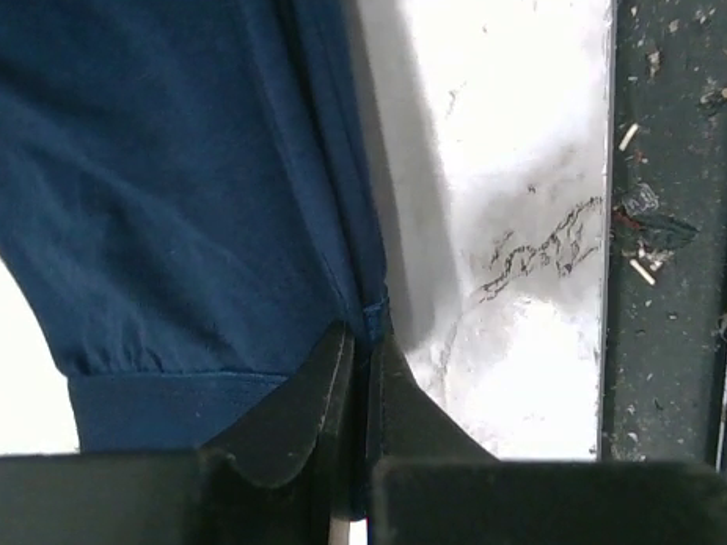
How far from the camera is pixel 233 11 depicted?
0.161 m

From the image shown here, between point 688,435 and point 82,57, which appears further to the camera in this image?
point 82,57

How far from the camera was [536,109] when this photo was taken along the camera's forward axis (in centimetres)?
14.2

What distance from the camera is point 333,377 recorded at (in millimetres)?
106

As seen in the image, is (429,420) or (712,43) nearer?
(429,420)

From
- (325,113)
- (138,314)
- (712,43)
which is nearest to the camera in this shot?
(712,43)

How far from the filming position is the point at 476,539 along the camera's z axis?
0.030 metres

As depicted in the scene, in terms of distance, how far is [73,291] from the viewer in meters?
0.227

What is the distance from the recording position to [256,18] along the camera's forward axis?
0.501ft

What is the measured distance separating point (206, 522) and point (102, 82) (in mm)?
180

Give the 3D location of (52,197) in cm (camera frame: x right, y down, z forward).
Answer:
(-10.6, -2.6, 21.4)

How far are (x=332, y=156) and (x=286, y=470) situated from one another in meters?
0.104

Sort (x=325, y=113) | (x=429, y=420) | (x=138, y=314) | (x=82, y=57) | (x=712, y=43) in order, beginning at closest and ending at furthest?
(x=429, y=420) → (x=712, y=43) → (x=325, y=113) → (x=82, y=57) → (x=138, y=314)

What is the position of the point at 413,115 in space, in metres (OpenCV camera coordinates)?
(0.013, -0.040, 0.156)

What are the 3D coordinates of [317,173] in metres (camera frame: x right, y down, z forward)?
(-0.012, -0.026, 0.160)

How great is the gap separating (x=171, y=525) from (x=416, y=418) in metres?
0.056

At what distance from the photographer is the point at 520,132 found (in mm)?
146

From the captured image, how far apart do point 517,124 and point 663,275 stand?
5.5cm

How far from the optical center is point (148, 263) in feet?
0.682

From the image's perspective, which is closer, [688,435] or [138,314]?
[688,435]

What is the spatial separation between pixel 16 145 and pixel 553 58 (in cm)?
17.8

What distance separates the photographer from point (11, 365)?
279 mm
